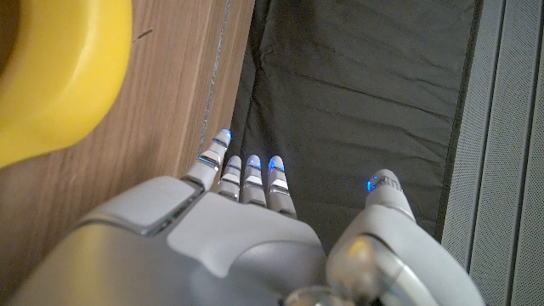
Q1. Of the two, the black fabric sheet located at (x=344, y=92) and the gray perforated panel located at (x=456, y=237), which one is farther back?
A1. The gray perforated panel.

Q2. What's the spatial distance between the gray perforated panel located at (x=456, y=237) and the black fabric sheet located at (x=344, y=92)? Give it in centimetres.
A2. 119.8 cm.

